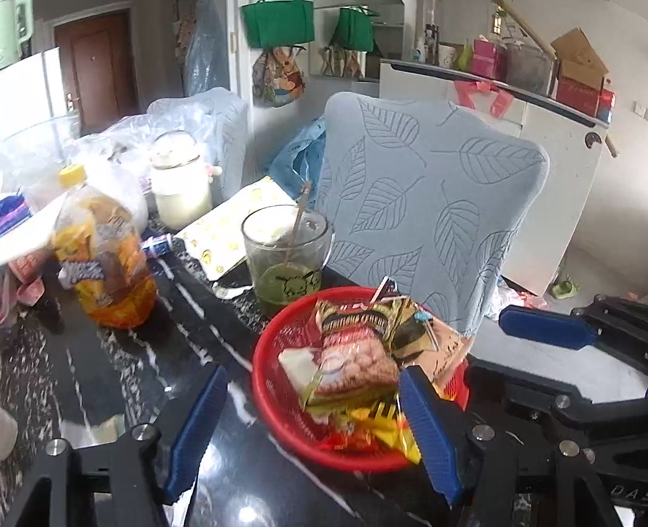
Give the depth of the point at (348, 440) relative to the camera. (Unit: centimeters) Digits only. 21.3
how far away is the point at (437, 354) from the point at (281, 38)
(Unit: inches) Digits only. 76.8
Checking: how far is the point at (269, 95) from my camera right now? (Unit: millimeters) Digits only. 1760
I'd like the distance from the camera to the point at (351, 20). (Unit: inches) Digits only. 70.3
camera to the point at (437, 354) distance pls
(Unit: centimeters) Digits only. 23.9
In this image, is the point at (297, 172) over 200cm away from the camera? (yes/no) no
